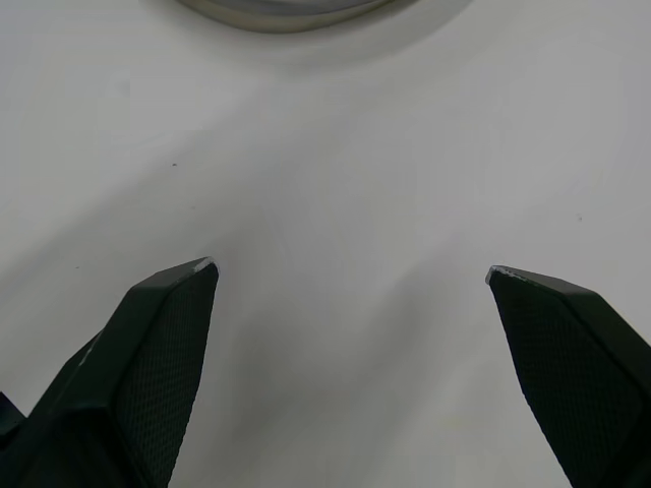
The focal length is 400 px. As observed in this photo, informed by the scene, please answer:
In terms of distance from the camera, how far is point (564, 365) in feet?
0.234

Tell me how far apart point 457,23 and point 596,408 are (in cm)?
14.8

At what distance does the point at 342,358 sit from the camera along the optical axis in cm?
13.0

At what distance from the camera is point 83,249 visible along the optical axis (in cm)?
12.7

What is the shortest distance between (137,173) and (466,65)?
129mm

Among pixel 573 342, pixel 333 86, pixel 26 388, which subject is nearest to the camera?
pixel 573 342

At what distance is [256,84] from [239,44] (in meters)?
0.016

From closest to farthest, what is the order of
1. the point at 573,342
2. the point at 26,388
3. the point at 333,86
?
the point at 573,342 < the point at 26,388 < the point at 333,86

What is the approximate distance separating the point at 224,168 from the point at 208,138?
0.47 inches

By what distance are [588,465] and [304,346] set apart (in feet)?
0.265

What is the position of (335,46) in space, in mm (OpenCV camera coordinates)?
(3, -74, 146)

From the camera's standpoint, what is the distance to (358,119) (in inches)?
5.69

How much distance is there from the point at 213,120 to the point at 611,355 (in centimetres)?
12.8

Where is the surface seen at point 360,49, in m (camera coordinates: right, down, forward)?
(0.013, -0.074, 0.148)

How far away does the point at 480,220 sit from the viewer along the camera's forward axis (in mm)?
145

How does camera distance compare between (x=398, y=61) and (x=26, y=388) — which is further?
(x=398, y=61)

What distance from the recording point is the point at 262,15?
134mm

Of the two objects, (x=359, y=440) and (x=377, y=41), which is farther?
(x=377, y=41)

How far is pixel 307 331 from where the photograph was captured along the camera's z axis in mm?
129

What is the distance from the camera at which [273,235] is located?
134 millimetres

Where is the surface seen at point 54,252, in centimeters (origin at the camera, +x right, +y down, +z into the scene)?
(-8.7, 0.2, 12.6)

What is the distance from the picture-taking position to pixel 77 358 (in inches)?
2.40
